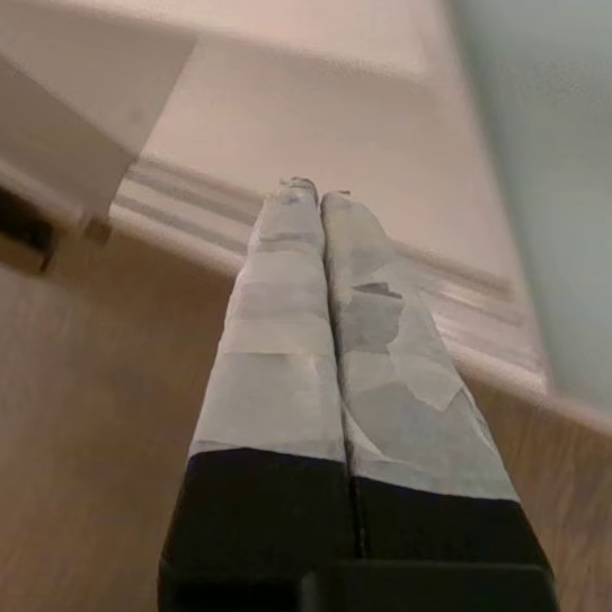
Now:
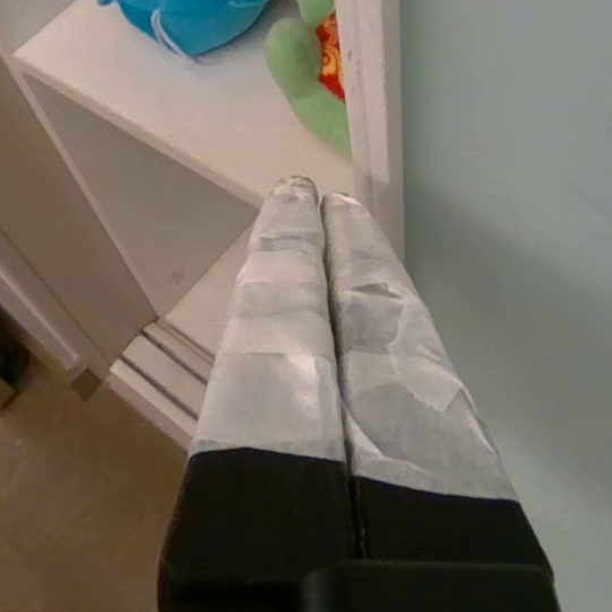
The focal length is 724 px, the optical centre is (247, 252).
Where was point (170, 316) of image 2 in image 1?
[145, 151]
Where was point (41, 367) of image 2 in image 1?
[59, 231]
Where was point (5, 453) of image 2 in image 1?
[55, 305]
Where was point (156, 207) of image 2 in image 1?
[88, 59]
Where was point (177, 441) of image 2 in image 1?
[182, 252]
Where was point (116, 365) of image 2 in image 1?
[112, 209]
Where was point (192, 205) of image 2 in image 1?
[123, 48]
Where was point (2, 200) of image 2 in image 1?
out of view
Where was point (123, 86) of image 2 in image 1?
out of view
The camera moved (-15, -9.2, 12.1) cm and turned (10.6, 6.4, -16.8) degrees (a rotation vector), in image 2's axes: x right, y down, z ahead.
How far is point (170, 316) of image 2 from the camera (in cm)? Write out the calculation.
Match in image 1: (145, 151)
Lens distortion: small
Corrected for the turn = (145, 151) rotated by (-10.6, -6.4, 16.8) degrees = (78, 246)
Shift in x = 78 − 170 = -92 px
Pixels from centre = 78 − 247 = -169 px
Depth = (focal length × move right − pixels from centre × move ahead) ÷ shift = (724 × (-15) − (-169) × 12.1) ÷ (-92) = (-10860 − (-2044.9)) ÷ (-92) = -8815.1 ÷ (-92) = 95.8 cm
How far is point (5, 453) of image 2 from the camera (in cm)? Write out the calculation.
Match in image 1: (55, 305)
Lens distortion: small
Corrected for the turn = (55, 305) rotated by (-10.6, -6.4, 16.8) degrees = (-68, 371)
Shift in y = 371 − 453 = -82 px
Pixels from centre = 371 − 252 = 119 px
Depth = (focal length × move down − pixels from centre × move ahead) ÷ shift = (724 × (-9.2) − 119 × 12.1) ÷ (-82) = (-6660.8 − 1439.9) ÷ (-82) = -8100.7 ÷ (-82) = 98.8 cm
